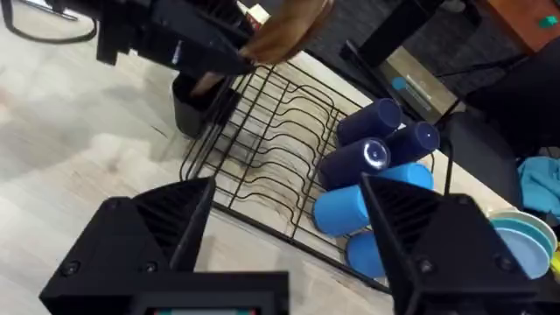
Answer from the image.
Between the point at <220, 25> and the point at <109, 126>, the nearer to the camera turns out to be the point at <220, 25>.
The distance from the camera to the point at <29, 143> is 42 centimeters.
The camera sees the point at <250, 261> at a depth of 48 centimeters.
